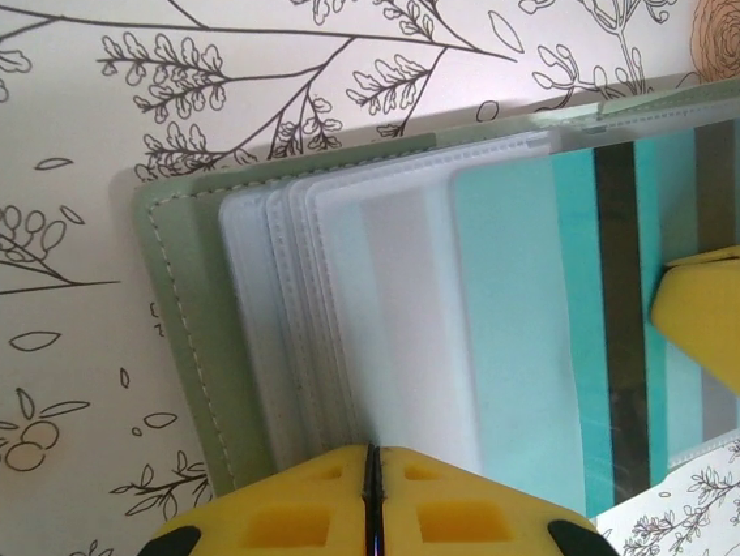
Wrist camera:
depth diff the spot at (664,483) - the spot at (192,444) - 6.3 cm
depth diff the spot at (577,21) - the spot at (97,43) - 4.0 cm
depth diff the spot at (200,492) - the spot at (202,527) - 2.8 cm
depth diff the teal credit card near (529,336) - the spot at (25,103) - 3.1 cm
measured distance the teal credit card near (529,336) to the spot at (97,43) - 9.3 cm
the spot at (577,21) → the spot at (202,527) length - 12.6 cm
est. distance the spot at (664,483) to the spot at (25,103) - 18.4 cm
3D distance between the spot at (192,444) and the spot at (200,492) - 1.0 cm
